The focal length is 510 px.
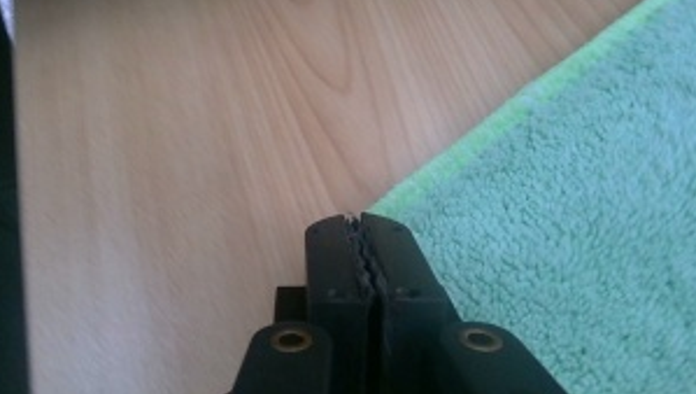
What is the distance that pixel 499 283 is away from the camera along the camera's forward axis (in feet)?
0.413

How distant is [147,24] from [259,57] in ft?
0.141

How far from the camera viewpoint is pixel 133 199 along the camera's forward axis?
13.9 cm

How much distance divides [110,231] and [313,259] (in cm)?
7.6

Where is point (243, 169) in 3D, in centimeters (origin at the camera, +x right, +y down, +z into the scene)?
(-3.0, -0.8, 14.3)

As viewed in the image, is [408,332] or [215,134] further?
[215,134]

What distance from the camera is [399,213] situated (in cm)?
13.5

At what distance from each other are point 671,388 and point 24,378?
164 millimetres

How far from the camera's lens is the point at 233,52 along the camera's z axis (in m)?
0.163

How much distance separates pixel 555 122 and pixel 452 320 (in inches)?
3.53

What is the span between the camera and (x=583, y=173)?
0.456ft

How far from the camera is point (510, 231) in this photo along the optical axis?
13.2 cm

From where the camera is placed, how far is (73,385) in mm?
116

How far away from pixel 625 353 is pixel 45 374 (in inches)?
5.45

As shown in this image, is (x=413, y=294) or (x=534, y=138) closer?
(x=413, y=294)

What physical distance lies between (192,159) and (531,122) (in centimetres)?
9.7

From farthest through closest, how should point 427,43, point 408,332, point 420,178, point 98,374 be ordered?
point 427,43 → point 420,178 → point 98,374 → point 408,332

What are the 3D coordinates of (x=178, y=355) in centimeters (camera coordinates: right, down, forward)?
(-4.2, 3.9, 11.9)

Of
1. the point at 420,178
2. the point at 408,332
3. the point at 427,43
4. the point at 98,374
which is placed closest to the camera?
the point at 408,332

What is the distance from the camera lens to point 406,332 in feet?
0.245

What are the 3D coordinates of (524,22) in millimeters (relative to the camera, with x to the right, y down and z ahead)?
(54, -54, 164)

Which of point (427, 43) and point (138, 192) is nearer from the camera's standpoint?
point (138, 192)

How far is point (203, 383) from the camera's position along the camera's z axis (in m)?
0.116
